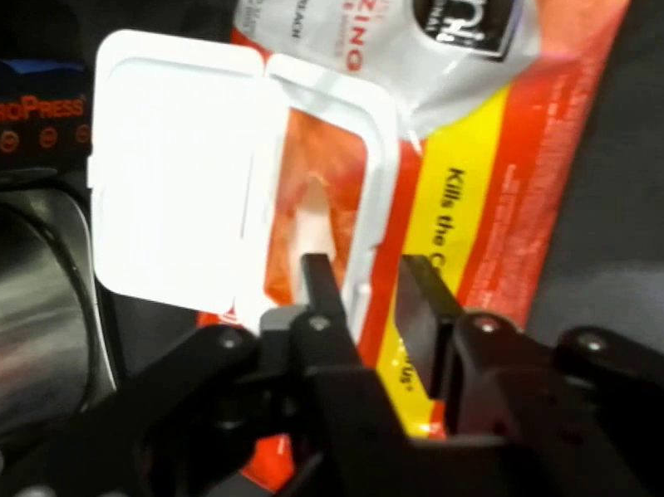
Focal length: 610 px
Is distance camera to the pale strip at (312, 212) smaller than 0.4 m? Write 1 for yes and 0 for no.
1
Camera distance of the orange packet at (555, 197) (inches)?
8.3 in
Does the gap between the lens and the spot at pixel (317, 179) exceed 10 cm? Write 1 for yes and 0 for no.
1
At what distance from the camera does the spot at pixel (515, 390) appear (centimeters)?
10.2 cm
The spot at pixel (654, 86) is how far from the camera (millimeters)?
221 mm
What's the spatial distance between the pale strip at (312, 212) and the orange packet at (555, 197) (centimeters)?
8.0 cm
